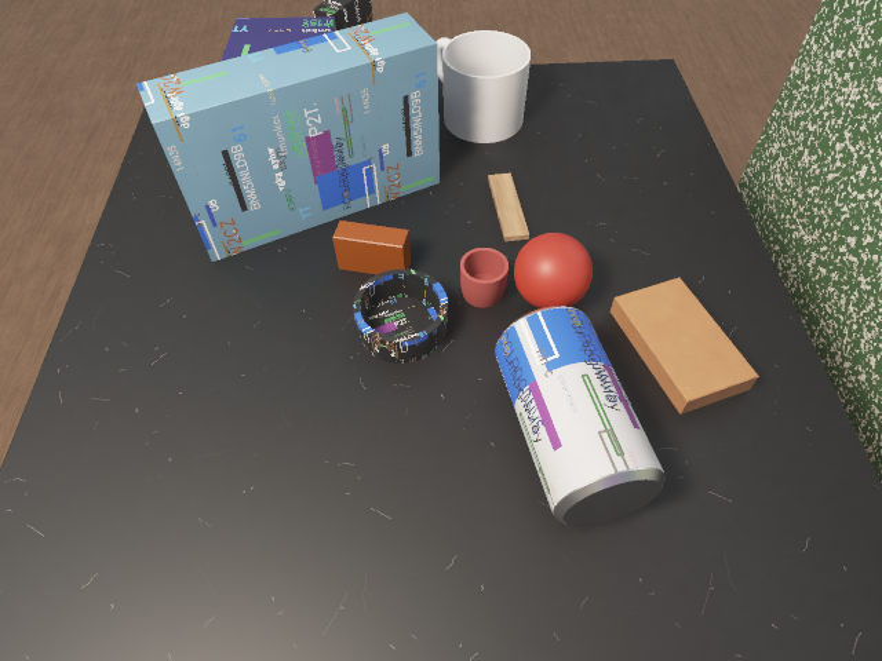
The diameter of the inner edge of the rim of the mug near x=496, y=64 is 3 inches.
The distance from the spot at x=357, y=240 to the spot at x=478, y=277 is 4 inches.
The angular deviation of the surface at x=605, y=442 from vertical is 88°.
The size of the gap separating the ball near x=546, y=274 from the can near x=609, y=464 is 1 inch.
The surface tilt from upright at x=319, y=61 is 90°.
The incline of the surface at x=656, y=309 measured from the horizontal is 0°.
